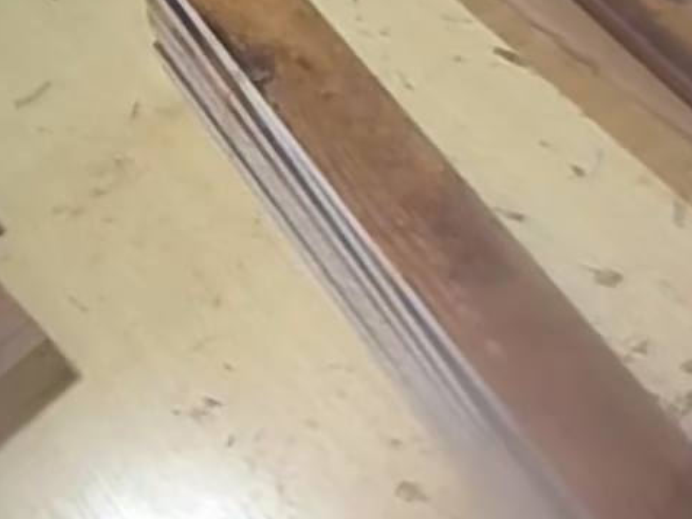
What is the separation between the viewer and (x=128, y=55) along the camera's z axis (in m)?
0.804

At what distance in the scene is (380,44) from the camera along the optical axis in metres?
0.810

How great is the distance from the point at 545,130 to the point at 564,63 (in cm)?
6.5

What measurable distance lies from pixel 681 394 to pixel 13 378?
395 millimetres

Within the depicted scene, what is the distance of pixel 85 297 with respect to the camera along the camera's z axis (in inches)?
28.43

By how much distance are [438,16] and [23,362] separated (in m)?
0.393

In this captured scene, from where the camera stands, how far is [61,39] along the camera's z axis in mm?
817

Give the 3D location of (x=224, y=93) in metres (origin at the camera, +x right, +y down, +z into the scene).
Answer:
(-0.076, -0.104, 0.678)

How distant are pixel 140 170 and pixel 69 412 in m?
0.179

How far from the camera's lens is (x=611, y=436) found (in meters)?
0.515

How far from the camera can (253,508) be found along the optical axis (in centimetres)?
66.1

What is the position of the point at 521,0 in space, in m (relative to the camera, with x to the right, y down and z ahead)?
(0.134, -0.198, 0.828)

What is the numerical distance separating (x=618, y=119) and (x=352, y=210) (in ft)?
0.919

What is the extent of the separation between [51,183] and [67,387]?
0.155 m

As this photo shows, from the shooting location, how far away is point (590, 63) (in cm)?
80.1

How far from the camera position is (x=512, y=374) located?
539mm

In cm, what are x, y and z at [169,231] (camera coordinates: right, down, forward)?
(-12.0, -2.0, 74.6)

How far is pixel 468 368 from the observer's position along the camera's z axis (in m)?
0.551
